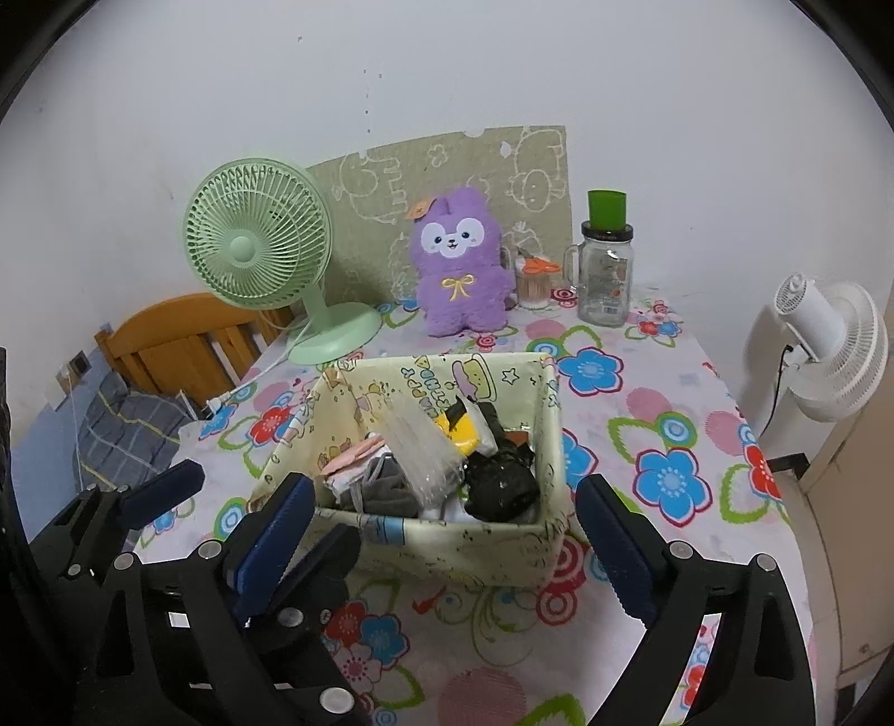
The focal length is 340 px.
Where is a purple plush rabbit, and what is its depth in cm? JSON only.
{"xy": [461, 263], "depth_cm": 45.1}
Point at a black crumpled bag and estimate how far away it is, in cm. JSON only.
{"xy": [498, 481], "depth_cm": 21.6}
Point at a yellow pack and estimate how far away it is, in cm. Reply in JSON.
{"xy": [461, 433], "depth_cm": 22.6}
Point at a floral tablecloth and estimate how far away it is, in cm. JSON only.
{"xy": [643, 447], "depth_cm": 28.5}
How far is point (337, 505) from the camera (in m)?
0.267
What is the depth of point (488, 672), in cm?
16.8
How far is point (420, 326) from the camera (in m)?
0.536
